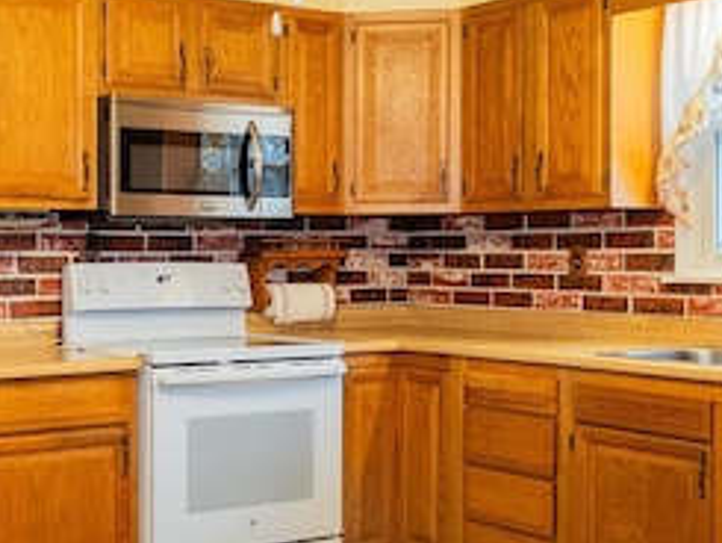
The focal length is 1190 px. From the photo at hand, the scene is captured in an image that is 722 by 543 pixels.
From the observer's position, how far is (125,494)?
11.3 feet

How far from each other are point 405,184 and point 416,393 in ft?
2.61

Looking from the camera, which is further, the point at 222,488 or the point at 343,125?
the point at 343,125

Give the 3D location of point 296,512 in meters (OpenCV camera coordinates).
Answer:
(-0.21, 0.75, 3.74)

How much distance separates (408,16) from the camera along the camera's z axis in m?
4.38

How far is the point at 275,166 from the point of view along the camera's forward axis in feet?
13.4

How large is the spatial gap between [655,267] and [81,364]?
1.91m

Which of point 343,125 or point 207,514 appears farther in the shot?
point 343,125

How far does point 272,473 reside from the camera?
3692mm

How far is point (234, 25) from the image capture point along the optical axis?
161 inches

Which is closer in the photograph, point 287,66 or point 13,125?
point 13,125

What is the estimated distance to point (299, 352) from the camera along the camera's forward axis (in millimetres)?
3743

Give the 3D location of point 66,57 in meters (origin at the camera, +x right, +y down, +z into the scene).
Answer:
(-0.93, -0.67, 3.66)

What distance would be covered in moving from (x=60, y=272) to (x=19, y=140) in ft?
1.78

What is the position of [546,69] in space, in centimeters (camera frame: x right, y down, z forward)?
(61, -67, 407)

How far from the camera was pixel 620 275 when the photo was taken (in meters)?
4.13

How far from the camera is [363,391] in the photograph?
403 centimetres

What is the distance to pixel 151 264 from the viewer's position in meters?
4.05

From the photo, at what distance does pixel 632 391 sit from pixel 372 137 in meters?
1.45

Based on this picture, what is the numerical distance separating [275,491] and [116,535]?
53 centimetres

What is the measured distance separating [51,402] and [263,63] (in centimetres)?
150
